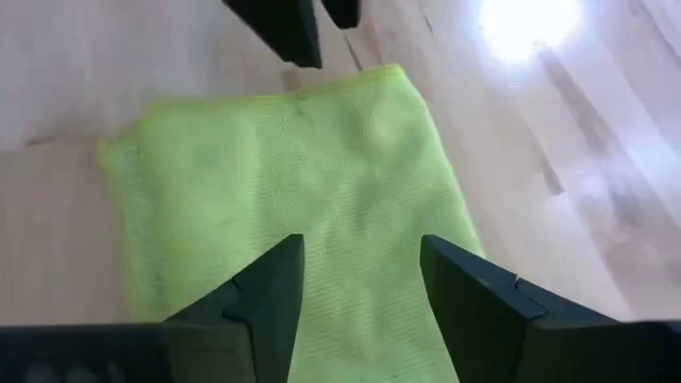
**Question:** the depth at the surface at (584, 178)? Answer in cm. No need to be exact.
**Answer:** 20 centimeters.

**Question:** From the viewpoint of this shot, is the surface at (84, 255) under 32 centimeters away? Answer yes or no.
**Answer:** Yes.

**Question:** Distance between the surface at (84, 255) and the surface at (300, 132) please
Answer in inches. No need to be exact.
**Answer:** 4 inches.

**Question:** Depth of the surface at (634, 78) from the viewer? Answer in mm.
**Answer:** 230 millimeters.

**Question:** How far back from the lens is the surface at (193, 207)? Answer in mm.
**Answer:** 156 millimeters.

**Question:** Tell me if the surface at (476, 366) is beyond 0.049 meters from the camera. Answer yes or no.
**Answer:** Yes.

